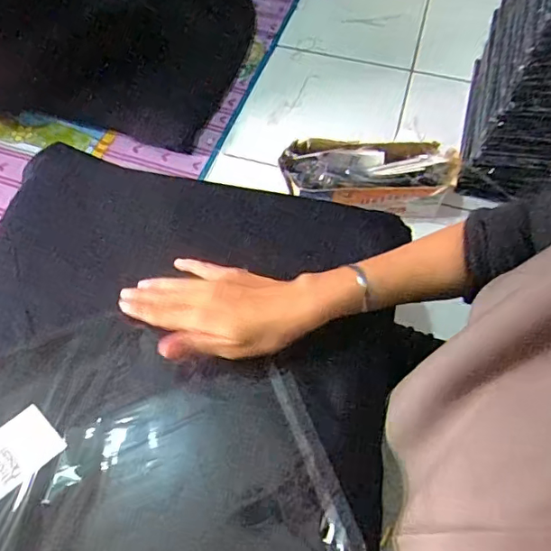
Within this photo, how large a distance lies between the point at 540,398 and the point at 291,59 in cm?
91.1

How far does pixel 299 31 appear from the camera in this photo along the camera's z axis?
107.3cm

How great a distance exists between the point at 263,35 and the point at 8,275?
0.763m

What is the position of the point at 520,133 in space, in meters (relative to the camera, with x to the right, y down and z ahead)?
(0.329, -0.191, 0.701)

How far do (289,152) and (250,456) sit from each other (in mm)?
506

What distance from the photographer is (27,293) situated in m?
0.497

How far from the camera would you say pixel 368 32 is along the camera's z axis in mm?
1088

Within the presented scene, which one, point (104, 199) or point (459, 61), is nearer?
point (104, 199)

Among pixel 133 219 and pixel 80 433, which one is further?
pixel 133 219

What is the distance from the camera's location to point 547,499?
24.4cm

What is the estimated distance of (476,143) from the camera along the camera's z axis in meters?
0.760

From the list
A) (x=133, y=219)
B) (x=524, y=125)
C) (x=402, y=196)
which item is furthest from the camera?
(x=402, y=196)

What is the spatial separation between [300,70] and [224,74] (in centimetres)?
14.6

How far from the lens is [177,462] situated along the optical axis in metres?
0.413

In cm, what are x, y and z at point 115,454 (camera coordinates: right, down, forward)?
(-12.6, 14.0, 41.0)

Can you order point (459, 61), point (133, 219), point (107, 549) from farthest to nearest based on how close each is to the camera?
point (459, 61), point (133, 219), point (107, 549)

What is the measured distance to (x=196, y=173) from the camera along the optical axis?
34.68 inches

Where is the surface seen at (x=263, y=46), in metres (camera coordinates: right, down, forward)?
(-0.024, -0.460, 1.038)

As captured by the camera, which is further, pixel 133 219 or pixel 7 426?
pixel 133 219

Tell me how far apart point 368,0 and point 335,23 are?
90 millimetres

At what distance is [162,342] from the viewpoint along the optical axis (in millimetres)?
428

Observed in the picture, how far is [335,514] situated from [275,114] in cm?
73.1

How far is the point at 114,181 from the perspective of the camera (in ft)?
1.890
